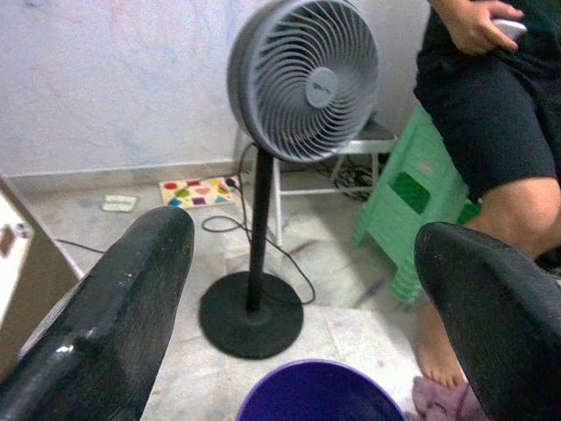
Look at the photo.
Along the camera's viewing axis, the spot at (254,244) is 0.832 m out.
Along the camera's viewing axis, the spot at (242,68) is 0.496 m out.
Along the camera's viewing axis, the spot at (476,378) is 0.076 m out.
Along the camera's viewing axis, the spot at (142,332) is 0.067 m out.
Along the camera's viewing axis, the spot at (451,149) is 0.828 m out.
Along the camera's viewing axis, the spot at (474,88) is 0.774 m out.
